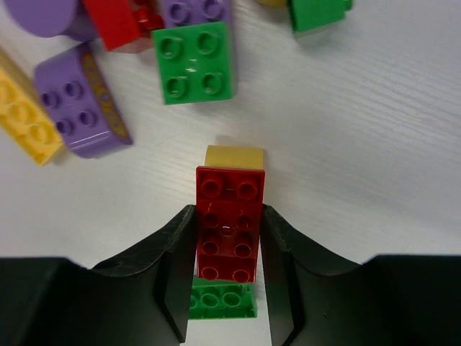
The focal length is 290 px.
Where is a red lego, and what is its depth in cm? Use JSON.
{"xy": [125, 23], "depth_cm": 12.3}
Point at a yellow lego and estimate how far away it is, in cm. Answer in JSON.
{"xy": [245, 158], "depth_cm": 14.5}
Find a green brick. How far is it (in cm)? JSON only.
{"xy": [196, 54], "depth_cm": 11.8}
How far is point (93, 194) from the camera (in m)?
0.195
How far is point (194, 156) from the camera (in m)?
0.174
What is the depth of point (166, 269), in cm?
8.1
